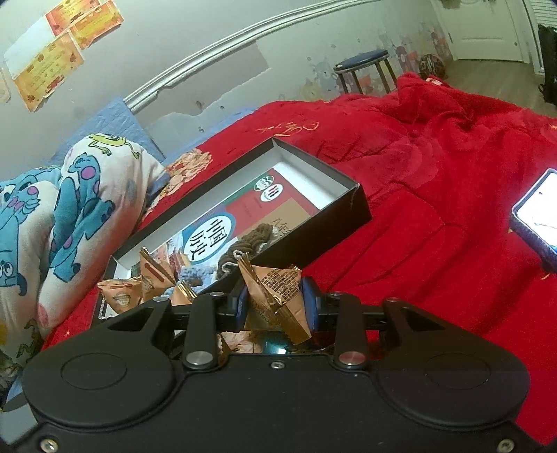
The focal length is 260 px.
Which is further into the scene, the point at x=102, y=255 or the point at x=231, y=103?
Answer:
Farther: the point at x=231, y=103
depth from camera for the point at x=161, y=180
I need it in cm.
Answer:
63 centimetres from the camera.
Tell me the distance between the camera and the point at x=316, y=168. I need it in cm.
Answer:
That's 26 centimetres.
